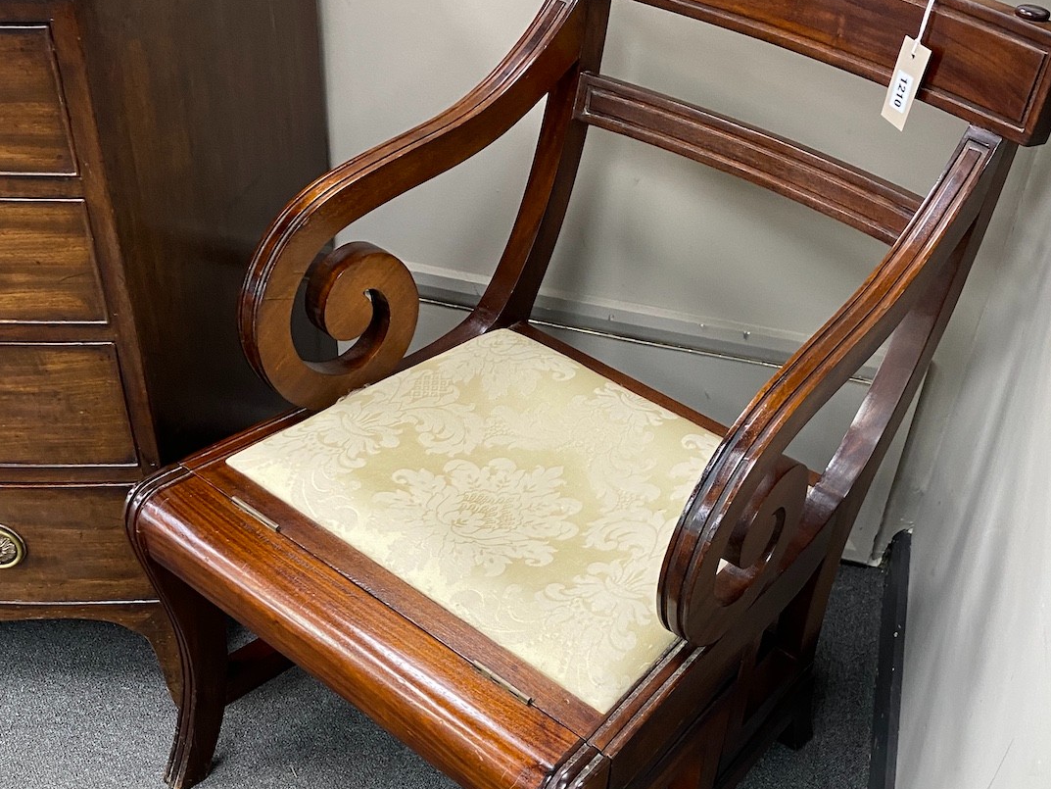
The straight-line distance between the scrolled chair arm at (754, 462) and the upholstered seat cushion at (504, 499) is 0.36 metres.
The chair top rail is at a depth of 1.54 metres.
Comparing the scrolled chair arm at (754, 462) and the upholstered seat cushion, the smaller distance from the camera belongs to the scrolled chair arm.
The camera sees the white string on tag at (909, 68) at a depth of 1.48 metres.
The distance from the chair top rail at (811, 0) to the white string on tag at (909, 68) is 0.13 metres.
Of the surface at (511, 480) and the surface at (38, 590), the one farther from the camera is the surface at (38, 590).
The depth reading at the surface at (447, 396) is 1.72 metres.
